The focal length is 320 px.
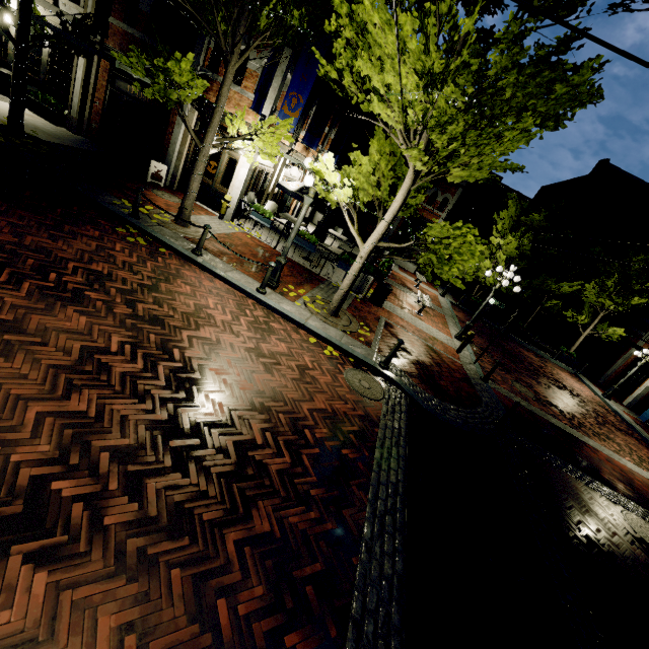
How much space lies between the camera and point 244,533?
3.40 m

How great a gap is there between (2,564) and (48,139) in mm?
13496

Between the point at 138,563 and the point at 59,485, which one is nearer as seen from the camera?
the point at 138,563

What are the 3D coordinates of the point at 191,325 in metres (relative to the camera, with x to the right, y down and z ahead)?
(-2.50, 0.01, 6.07)

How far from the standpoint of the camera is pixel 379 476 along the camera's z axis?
504cm

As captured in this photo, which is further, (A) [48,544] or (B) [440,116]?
(B) [440,116]

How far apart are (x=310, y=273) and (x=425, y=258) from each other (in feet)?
17.3

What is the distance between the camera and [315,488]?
430 centimetres

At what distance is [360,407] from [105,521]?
4.41m

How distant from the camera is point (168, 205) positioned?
436 inches

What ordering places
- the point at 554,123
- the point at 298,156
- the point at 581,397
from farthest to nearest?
the point at 581,397 > the point at 298,156 > the point at 554,123

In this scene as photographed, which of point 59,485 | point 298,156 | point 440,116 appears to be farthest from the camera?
point 298,156

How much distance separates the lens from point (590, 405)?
16.3 m

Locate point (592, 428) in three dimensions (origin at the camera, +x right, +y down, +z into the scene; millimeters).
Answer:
(10661, 4132, 12898)

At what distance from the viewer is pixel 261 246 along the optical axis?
1207 cm

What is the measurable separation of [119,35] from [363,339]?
1415cm

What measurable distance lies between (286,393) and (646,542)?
28.9 ft

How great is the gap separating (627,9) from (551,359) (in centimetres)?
2114

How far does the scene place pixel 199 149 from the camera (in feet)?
29.9

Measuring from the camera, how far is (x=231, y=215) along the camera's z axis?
12.6 meters

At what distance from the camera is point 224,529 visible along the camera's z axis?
3.34m

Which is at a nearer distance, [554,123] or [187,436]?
[187,436]

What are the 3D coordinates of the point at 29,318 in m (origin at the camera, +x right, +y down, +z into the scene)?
(-4.03, -0.08, 4.44)
